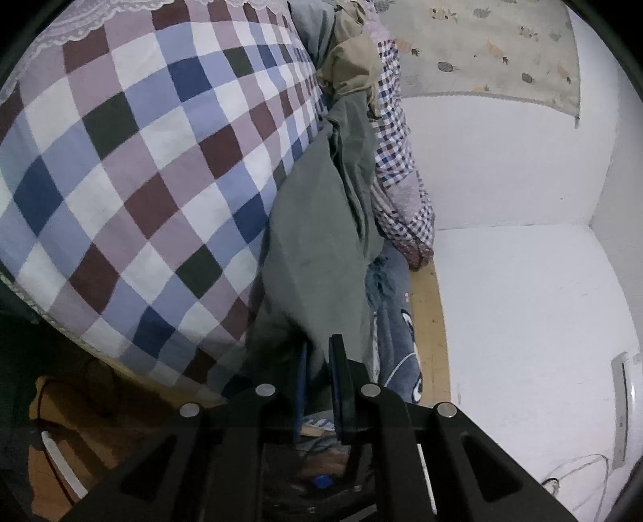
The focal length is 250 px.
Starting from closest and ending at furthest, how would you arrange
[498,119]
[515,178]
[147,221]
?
[147,221] < [498,119] < [515,178]

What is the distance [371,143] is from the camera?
1.609 feet

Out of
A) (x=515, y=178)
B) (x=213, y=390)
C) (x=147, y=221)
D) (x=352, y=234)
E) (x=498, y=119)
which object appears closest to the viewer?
(x=147, y=221)

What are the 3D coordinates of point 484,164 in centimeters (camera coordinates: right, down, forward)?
(112.2, -76.4, 125.7)

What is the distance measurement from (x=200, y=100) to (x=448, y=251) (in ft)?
6.14

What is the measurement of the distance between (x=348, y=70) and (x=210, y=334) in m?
0.47

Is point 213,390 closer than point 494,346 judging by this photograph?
Yes

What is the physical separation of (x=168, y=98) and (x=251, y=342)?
0.17 meters

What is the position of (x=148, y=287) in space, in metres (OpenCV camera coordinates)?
(-0.089, 0.005, 0.109)

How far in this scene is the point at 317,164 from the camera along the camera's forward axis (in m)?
0.25

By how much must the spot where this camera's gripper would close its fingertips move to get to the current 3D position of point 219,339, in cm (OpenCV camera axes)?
(-6.8, 0.8, 2.9)

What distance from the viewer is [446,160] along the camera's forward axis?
131.0 centimetres

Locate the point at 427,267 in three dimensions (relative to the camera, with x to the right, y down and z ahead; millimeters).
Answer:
(740, -74, 1558)

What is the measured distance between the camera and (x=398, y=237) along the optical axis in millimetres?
1301

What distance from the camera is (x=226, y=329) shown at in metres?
0.16

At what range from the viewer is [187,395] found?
14.9 centimetres

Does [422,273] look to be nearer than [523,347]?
No

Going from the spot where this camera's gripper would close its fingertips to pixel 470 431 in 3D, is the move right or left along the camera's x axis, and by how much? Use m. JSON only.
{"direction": "right", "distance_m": 0.045}

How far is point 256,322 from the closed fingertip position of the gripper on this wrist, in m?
0.06

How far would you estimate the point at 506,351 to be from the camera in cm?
109.4

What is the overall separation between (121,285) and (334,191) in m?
0.27

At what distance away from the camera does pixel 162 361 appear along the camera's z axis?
0.12m

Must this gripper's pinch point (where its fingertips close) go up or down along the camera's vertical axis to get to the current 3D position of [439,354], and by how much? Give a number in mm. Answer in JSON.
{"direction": "down", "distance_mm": 378}

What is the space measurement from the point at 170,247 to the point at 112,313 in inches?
1.88

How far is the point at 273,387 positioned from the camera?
0.269 ft

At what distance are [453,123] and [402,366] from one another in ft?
4.50

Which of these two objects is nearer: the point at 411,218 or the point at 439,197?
the point at 411,218
